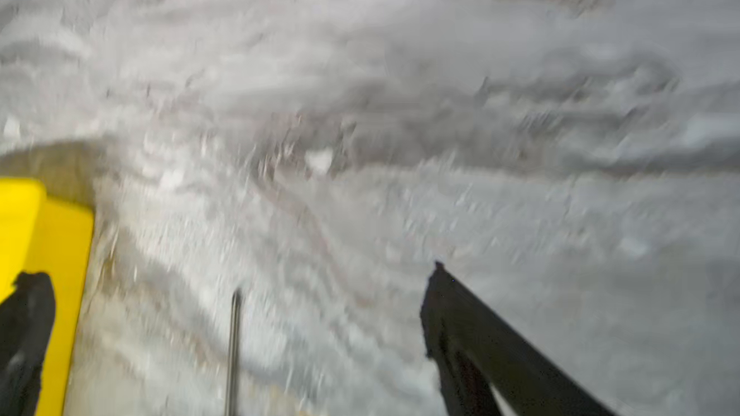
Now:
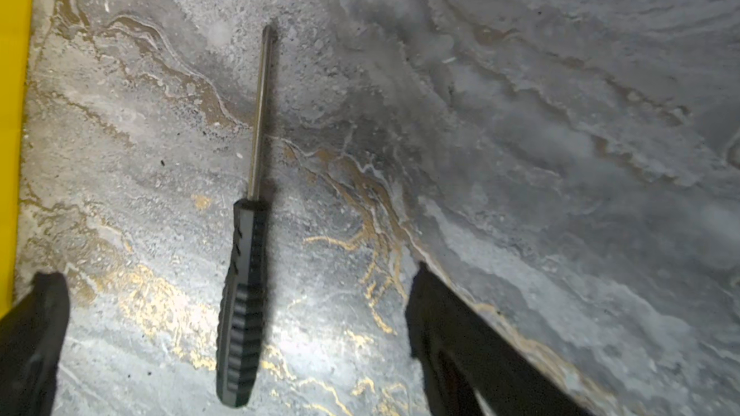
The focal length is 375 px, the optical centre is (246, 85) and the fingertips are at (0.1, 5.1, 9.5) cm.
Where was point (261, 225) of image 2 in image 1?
out of view
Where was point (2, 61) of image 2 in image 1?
[64, 317]
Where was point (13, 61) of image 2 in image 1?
[69, 316]
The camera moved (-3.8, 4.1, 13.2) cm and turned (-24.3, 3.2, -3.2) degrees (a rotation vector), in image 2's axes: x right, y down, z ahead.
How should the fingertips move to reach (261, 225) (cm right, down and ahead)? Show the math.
Same point in image 1: out of view, so can't triangulate
Depth ≈ 15.5 cm
Right of the camera ≈ 0.6 cm
Down from the camera ≈ 5.4 cm
From the fingertips = (right, down, depth) - fingertips = (0.6, 5.4, 15.5) - (0.1, 5.1, 9.5) = (0.5, 0.3, 6.0) cm
Between the fingers? no
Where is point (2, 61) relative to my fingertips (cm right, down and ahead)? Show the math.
Same point in image 1: (64, 317)
Lens distortion: small, but non-square pixels can throw off triangulation
Depth ≈ 19.6 cm
Right of the camera = (x - centre x) × depth / focal length = (2 - 246) × 19.6 / 375 = -12.8 cm
Down from the camera = (y - centre y) × depth / focal length = (61 - 85) × 19.6 / 375 = -1.3 cm
From the fingertips = (right, down, depth) - fingertips = (-12.8, -1.3, 19.6) - (0.1, 5.1, 9.5) = (-12.9, -6.4, 10.1) cm
Between the fingers? no
